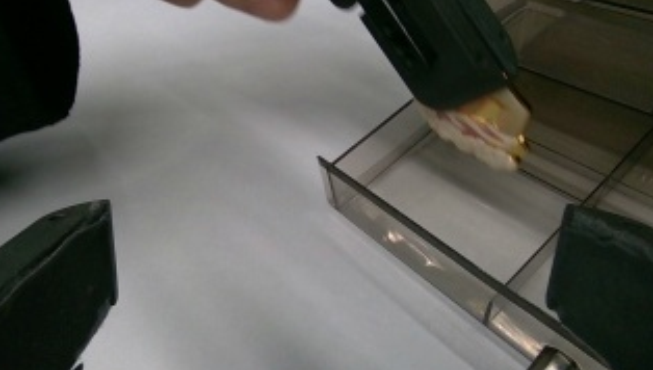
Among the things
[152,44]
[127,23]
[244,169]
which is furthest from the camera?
[127,23]

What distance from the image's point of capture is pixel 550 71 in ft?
0.579

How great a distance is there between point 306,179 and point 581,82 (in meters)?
0.114

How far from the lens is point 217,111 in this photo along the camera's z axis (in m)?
0.254

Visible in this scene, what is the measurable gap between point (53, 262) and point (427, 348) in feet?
0.421

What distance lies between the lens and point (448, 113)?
5.47 inches

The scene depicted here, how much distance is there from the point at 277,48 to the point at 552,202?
0.182 meters

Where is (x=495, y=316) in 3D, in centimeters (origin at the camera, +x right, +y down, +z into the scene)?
(5.5, 4.3, 15.3)

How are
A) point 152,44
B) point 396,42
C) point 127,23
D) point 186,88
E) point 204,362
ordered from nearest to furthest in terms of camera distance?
point 396,42, point 204,362, point 186,88, point 152,44, point 127,23

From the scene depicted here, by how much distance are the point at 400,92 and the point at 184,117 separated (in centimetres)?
12.2

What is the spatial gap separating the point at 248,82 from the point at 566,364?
8.26 inches

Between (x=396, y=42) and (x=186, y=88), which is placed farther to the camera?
(x=186, y=88)

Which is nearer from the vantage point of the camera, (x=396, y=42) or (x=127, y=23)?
(x=396, y=42)

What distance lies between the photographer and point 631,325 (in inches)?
2.85

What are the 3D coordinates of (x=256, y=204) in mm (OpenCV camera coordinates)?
(-32, 9, 206)

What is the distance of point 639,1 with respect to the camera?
142mm

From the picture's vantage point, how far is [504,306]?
14.0 centimetres

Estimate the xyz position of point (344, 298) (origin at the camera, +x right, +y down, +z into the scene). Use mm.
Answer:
(6, 42, 171)

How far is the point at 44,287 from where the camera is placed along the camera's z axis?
2.31 inches

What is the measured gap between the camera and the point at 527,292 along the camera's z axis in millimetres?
164

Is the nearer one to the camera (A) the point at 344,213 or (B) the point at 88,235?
(B) the point at 88,235

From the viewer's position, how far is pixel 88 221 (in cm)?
6.7

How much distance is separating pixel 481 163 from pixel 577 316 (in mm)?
129
